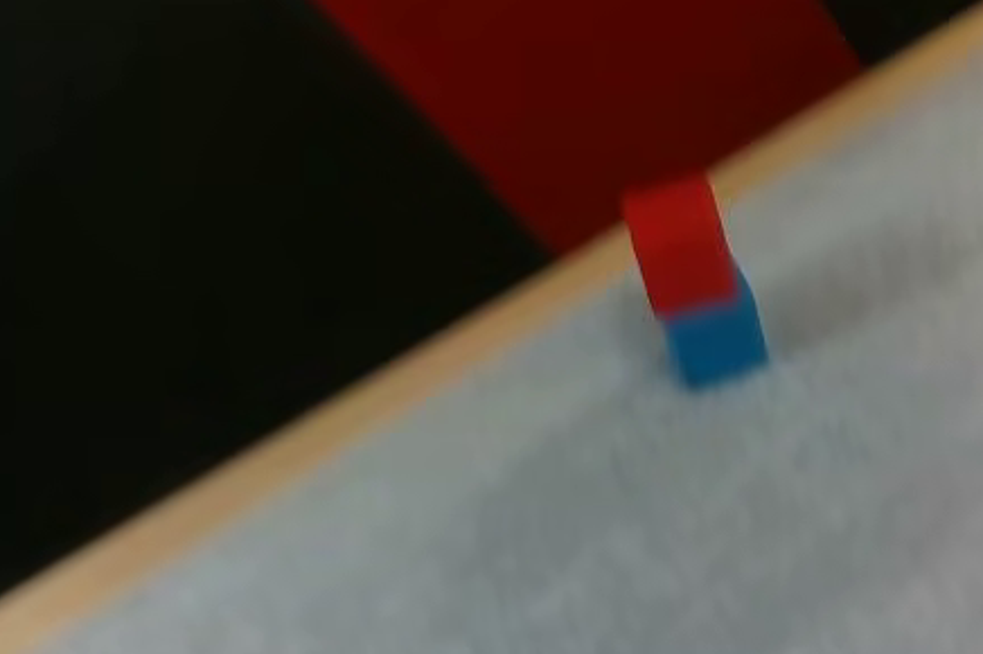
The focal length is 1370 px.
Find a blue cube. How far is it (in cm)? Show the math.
Pixel: (715, 341)
Edge pixels: (672, 358), (757, 316)
Size in pixels = sqrt((757 - 672)**2 + (358 - 316)**2) = 95 px
True size ~ 4.1 cm
Distance = focal length * true size / size in pixels = 1370 * 4.1 / 95 = 59.1 cm
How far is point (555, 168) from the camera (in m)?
1.024
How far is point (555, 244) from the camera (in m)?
1.059
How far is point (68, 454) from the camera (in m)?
0.899
